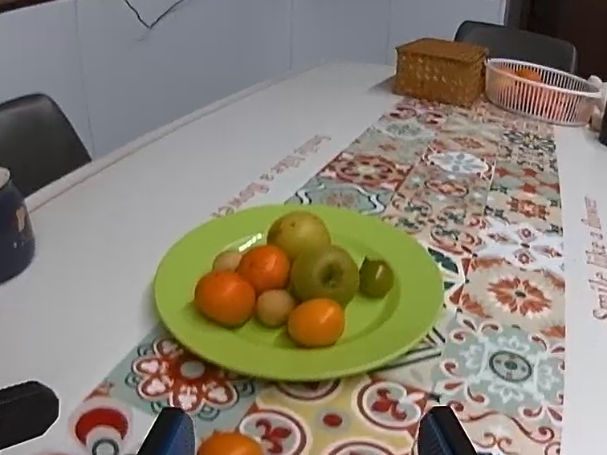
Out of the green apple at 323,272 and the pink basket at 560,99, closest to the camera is the green apple.
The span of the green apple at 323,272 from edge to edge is 47 mm.
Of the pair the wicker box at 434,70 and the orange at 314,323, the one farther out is the wicker box.
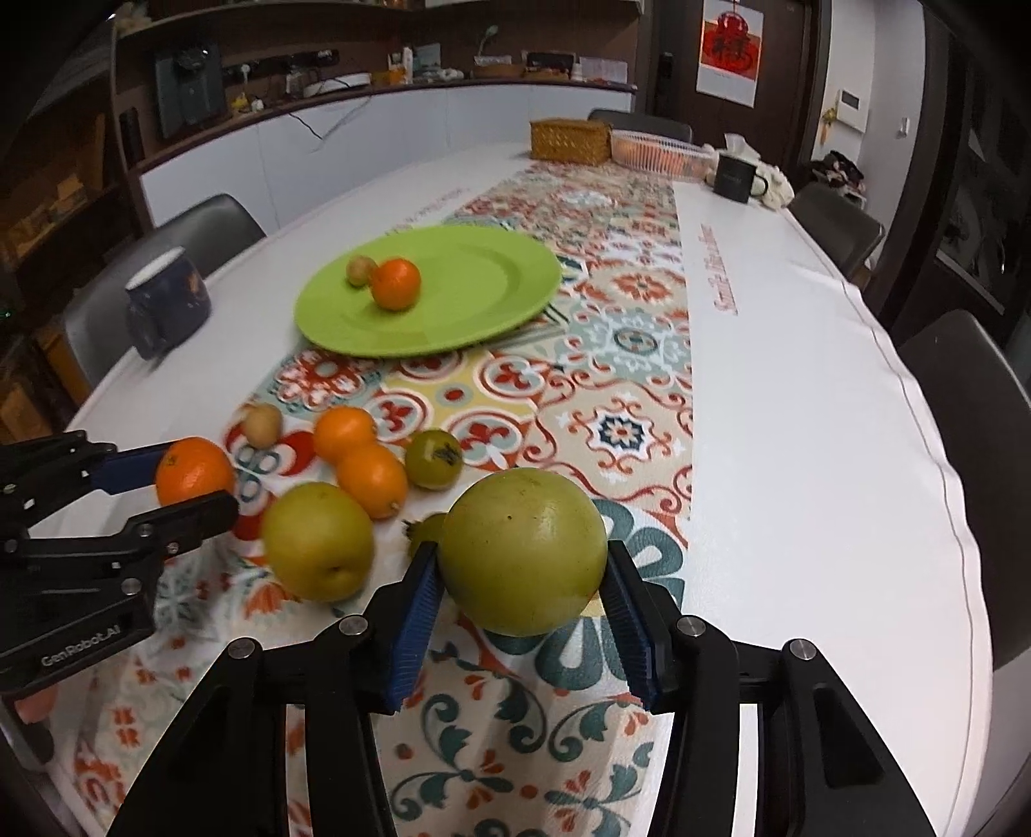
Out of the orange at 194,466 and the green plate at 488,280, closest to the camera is the orange.
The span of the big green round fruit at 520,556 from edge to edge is 45 mm.
